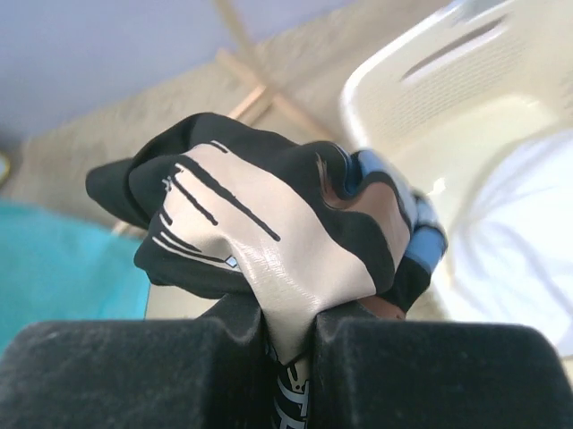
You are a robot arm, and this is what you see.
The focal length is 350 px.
**Depth estimate for pixel (480, 222), please.
[A] 233 mm [B] 699 mm [C] 404 mm [D] 135 mm**
C

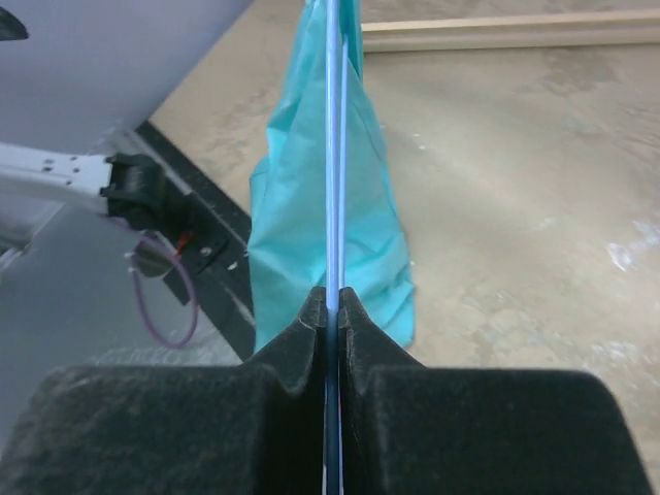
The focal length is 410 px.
**Depth estimate for pixel (520, 219), please.
[A] 1001 mm [B] 696 mm [C] 484 mm [D] 1440 mm**
C

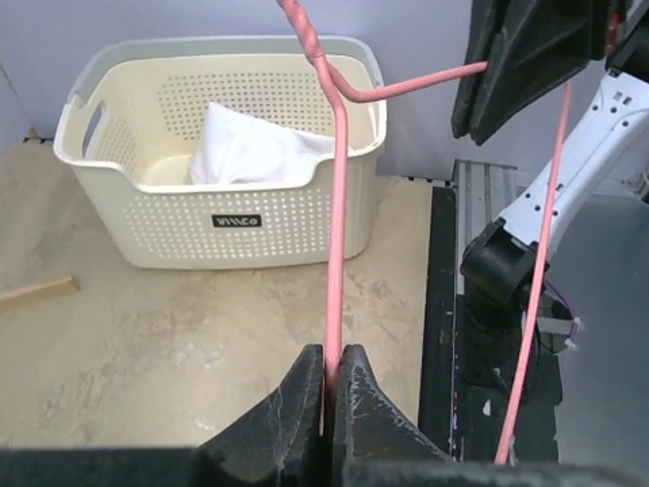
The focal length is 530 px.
**Depth estimate for pixel (357, 18), please.
[A] 1420 mm [B] 731 mm**
B

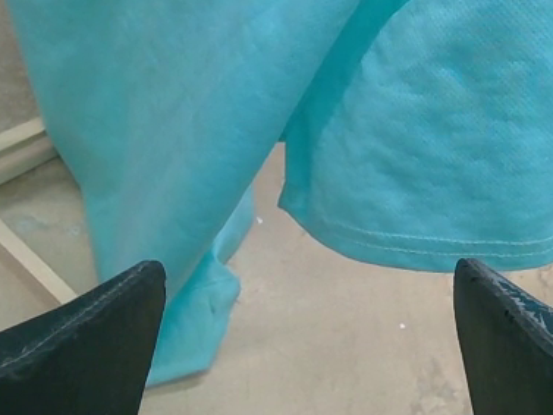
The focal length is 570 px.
**Depth estimate for pixel (398, 56), please.
[A] 206 mm [B] 138 mm**
A

